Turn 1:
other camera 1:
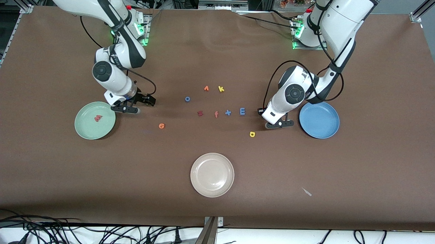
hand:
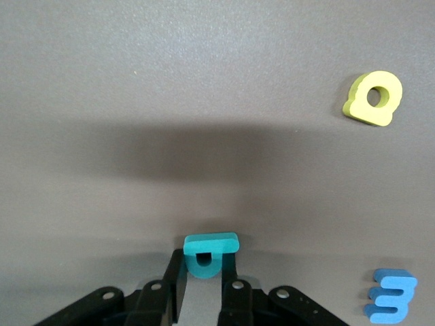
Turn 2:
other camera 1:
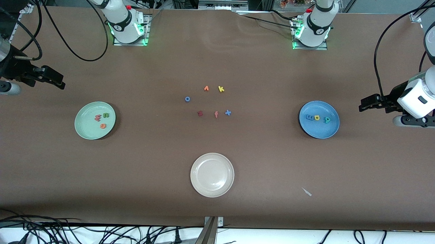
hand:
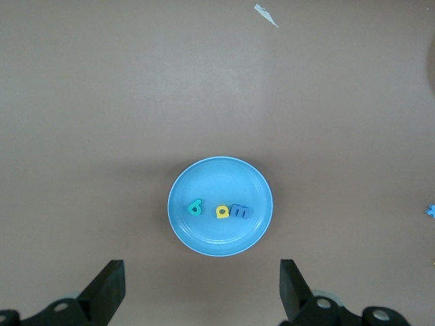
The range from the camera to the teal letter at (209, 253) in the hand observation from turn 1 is fifteen centimetres.
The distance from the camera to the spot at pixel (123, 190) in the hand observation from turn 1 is fourteen centimetres.
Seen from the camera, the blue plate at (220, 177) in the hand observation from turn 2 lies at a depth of fifty centimetres.
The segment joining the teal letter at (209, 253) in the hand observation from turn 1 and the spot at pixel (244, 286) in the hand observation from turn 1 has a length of four centimetres.
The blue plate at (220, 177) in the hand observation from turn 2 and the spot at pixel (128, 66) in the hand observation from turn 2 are twenty-six centimetres apart.
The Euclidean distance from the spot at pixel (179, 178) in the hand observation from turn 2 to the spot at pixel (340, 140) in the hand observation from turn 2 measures thirty-two centimetres.
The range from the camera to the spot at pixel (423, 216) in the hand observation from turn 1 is sixteen centimetres.
